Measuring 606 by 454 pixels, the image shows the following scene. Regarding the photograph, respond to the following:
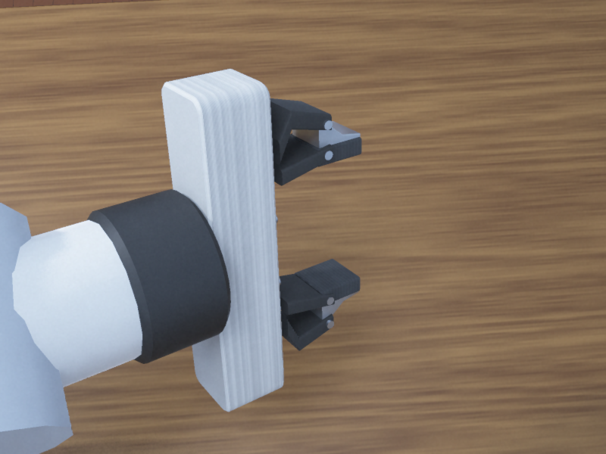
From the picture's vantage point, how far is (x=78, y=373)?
0.299 m

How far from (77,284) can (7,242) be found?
0.103 ft

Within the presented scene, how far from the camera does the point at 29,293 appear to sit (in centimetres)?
28.1

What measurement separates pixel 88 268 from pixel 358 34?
1.322 ft

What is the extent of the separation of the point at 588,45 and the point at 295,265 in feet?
1.044

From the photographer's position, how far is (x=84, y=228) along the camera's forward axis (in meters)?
0.309

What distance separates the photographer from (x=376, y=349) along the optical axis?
20.98 inches

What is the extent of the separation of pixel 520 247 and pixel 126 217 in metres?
0.349

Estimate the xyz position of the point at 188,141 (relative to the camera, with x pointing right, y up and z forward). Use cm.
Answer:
(-4.8, 3.6, 31.3)

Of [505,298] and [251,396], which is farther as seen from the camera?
[505,298]

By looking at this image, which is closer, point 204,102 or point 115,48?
point 204,102

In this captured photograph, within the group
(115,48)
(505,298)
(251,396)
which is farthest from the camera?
(115,48)

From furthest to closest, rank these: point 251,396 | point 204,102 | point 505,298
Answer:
point 505,298 → point 251,396 → point 204,102

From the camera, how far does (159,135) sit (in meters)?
0.589

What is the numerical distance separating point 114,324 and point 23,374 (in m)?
0.041

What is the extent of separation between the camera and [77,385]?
1.700 feet

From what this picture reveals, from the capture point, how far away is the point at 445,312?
0.544 meters

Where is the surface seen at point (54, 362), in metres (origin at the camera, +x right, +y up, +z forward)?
(-0.095, -0.052, 0.286)

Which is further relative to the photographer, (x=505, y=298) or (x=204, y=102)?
(x=505, y=298)

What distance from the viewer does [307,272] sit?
1.314 ft

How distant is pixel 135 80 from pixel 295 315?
29.7 cm

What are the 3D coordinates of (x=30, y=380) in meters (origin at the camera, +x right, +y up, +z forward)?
(-0.098, -0.055, 0.268)

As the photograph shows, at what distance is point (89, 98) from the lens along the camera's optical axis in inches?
23.60
